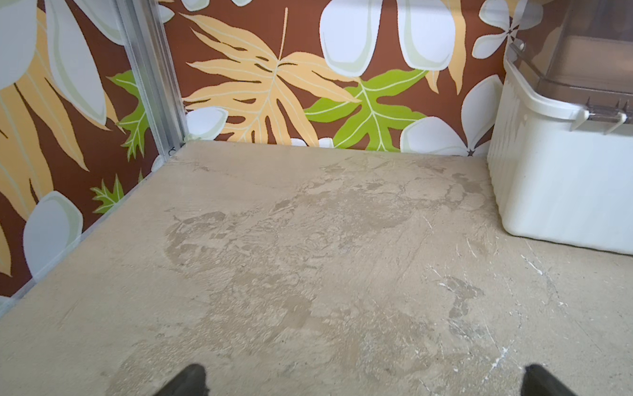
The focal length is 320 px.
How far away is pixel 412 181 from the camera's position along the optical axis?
399 millimetres

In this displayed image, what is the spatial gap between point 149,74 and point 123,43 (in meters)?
0.04

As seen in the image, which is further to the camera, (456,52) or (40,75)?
(456,52)

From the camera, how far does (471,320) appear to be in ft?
0.77

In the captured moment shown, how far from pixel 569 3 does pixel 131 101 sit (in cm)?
51.0

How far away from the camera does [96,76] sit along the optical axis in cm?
42.3

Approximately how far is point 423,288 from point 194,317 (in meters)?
0.18

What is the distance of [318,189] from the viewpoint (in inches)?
15.45

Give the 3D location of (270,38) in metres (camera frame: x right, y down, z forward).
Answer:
(-0.059, -0.206, 0.461)

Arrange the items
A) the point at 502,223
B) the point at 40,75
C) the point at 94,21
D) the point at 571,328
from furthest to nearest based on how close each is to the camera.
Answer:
the point at 94,21 → the point at 40,75 → the point at 502,223 → the point at 571,328

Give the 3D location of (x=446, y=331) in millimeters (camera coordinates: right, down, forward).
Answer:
(100, 96, 229)

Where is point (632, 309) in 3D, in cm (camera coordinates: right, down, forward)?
(26.6, 8.8, 22.9)

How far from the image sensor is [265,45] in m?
0.47

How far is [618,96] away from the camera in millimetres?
211

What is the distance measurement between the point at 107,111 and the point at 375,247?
0.37 meters

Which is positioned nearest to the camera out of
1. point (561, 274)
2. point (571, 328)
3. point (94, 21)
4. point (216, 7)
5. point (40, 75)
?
point (571, 328)

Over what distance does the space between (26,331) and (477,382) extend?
1.042ft

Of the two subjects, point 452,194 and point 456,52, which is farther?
point 456,52

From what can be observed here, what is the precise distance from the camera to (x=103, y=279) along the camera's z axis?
0.966 ft

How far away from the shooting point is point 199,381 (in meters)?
0.10

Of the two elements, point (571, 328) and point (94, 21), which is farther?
point (94, 21)

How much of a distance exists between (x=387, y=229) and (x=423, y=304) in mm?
94

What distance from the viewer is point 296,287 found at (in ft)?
0.90
